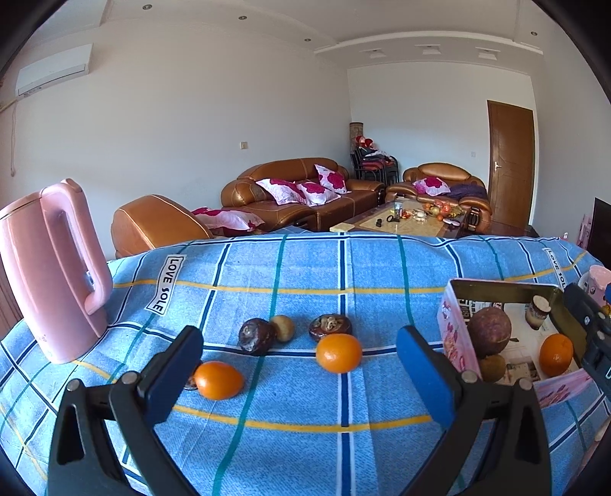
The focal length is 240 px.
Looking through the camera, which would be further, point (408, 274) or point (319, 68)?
point (319, 68)

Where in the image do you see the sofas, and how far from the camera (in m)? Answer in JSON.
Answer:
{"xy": [302, 191], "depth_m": 2.389}

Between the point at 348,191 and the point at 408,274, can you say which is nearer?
the point at 408,274

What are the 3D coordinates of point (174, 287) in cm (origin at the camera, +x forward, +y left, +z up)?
(28.1, 16.6, -3.5)

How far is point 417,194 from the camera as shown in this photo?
282.6 cm

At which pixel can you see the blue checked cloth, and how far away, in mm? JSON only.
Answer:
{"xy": [290, 267], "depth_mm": 288}

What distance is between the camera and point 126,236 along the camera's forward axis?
3.368ft

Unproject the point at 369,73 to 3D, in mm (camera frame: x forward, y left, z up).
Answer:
(3183, -1332, 3522)

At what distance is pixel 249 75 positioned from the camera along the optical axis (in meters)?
2.139

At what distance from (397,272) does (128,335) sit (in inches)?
13.34

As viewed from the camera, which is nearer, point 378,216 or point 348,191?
point 378,216

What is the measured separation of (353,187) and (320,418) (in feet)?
10.840

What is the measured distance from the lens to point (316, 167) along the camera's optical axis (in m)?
2.946

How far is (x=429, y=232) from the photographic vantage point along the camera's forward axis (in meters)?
1.348

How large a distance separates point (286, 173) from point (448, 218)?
6.052 ft

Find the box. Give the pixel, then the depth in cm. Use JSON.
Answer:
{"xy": [456, 343], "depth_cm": 15.9}

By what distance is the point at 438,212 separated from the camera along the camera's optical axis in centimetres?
159.7

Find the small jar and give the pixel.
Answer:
[537,312]

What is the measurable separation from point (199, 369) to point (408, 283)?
242mm

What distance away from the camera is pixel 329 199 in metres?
2.452

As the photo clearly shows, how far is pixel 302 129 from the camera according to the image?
3.009 meters
